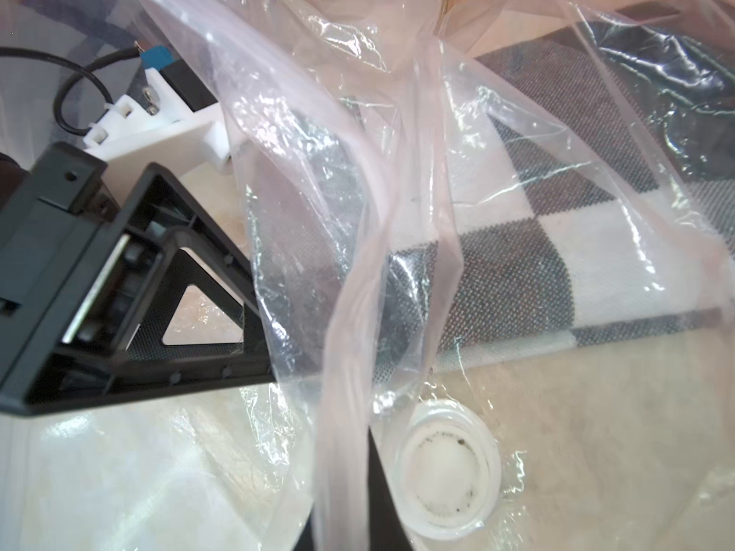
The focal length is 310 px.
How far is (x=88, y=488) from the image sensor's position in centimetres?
22.9

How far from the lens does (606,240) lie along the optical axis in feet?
0.533

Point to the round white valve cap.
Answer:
[449, 478]

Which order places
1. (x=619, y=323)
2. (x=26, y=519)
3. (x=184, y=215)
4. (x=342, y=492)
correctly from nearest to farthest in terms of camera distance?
(x=342, y=492)
(x=184, y=215)
(x=619, y=323)
(x=26, y=519)

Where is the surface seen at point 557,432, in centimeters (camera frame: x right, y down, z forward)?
(11.7, 9.1, 20.3)

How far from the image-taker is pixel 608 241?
162mm

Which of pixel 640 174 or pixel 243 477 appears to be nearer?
pixel 640 174

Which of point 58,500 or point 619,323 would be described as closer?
point 619,323

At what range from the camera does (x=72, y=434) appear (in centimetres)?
23.9

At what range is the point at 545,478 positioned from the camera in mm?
201

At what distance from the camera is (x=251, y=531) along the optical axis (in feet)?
0.720

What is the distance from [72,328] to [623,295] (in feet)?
0.712

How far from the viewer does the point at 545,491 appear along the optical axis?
0.659 ft

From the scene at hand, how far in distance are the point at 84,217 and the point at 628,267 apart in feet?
0.732

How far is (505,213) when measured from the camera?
16.9 cm

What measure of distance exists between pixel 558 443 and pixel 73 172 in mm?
268

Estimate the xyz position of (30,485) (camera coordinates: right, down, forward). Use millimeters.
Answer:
(-269, 156, 231)

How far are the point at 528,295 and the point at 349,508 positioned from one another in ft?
0.419
